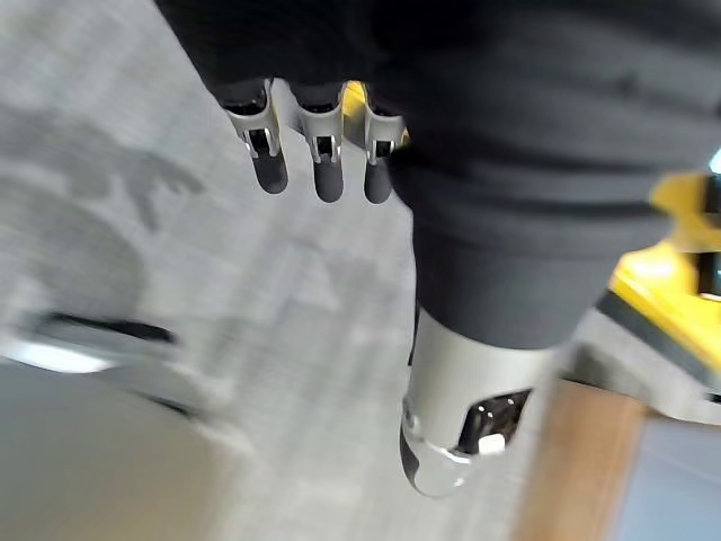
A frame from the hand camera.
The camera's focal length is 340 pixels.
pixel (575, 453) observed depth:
77 centimeters
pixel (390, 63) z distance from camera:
7 centimeters
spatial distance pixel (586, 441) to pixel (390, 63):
93 centimeters
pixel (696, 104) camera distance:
7 centimeters
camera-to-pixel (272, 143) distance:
15 centimeters
